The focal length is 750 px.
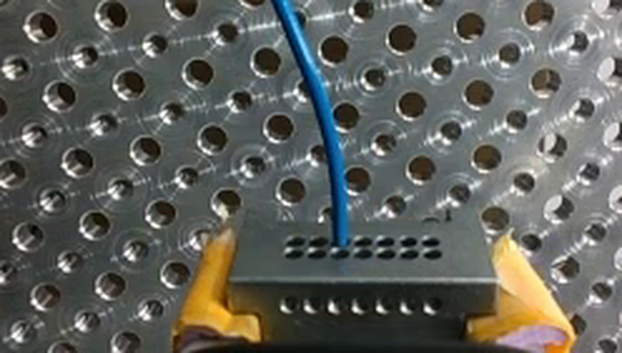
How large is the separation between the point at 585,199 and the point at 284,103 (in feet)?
0.32

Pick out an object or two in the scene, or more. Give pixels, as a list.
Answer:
- rigid connector (364, 279)

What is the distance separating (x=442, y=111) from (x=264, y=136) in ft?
0.18

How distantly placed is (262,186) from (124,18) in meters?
0.06

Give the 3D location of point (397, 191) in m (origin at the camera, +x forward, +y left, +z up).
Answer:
(0.229, -0.026, -0.005)

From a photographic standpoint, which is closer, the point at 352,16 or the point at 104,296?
the point at 352,16

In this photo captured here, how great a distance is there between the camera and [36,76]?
221 mm

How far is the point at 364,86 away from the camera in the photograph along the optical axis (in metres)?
0.22

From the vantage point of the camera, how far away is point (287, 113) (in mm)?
223

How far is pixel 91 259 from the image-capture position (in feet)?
0.78

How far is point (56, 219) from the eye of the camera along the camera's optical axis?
233mm

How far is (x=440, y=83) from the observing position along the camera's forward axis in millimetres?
220

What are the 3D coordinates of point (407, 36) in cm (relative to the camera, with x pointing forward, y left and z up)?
(22.0, -2.8, 4.1)

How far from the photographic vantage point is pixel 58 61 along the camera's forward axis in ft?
0.72

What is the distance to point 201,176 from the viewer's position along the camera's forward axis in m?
0.23

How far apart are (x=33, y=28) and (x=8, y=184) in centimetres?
4.7

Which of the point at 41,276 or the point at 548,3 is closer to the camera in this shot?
the point at 548,3

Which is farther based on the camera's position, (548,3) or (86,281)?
(86,281)
